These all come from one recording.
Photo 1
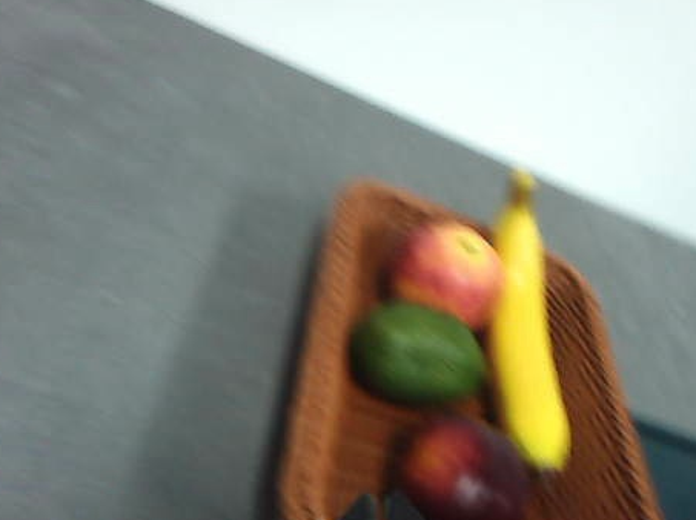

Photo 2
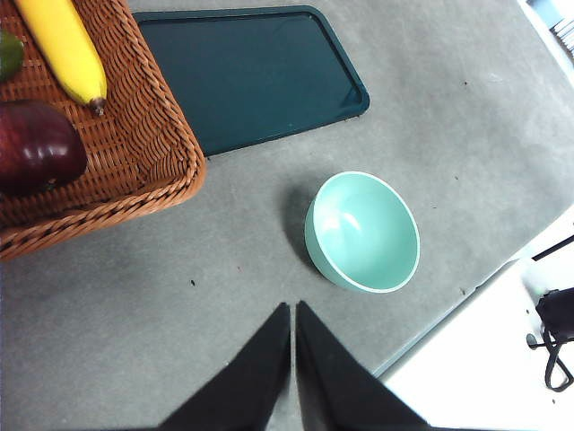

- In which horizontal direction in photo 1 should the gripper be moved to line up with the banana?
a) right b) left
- a
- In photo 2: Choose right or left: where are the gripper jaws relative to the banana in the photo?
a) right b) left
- a
